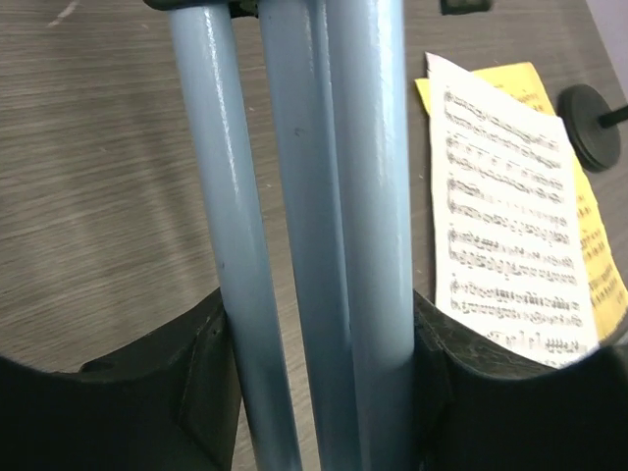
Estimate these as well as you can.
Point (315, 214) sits 9.7 centimeters from the camera.
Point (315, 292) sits 10.2 centimeters from the camera.
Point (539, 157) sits 43.6 centimeters from the camera.
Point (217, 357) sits 10.6 centimeters from the camera.
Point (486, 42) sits 43.9 centimeters from the camera.
